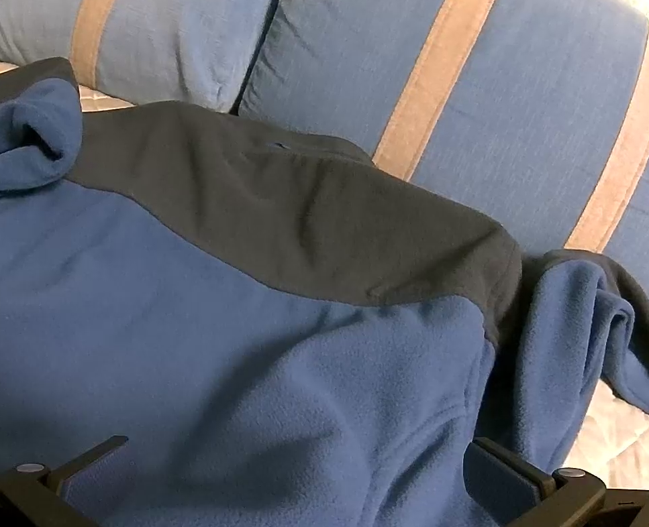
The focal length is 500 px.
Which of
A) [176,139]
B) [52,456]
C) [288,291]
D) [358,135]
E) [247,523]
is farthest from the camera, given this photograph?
[358,135]

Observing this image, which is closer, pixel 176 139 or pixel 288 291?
pixel 288 291

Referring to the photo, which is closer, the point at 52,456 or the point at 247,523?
the point at 247,523

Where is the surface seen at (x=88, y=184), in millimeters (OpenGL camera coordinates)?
(-171, 62, -338)

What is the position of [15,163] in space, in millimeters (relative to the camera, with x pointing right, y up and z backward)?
(-218, 78, -306)

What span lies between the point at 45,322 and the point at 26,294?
0.087 ft

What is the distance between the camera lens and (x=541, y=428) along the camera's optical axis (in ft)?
0.863

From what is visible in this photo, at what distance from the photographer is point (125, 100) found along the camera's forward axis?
1.630 feet

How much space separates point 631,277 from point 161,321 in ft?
1.383

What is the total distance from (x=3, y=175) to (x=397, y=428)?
308mm

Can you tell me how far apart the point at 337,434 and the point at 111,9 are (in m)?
0.477

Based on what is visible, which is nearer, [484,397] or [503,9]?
[484,397]

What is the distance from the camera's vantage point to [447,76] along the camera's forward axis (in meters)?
0.429

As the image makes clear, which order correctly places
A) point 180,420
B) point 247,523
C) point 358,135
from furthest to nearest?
point 358,135 → point 180,420 → point 247,523

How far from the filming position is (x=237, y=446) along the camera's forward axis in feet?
0.671

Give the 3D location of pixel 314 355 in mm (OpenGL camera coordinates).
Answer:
(-5, -47, -253)

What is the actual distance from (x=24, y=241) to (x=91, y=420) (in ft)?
0.467

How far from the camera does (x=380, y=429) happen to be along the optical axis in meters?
0.237

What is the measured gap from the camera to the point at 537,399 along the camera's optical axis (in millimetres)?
270

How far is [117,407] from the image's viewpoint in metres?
0.220

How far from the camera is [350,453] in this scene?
20.7 cm

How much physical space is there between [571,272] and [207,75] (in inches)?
14.85

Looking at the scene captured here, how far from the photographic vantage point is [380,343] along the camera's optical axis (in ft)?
0.875
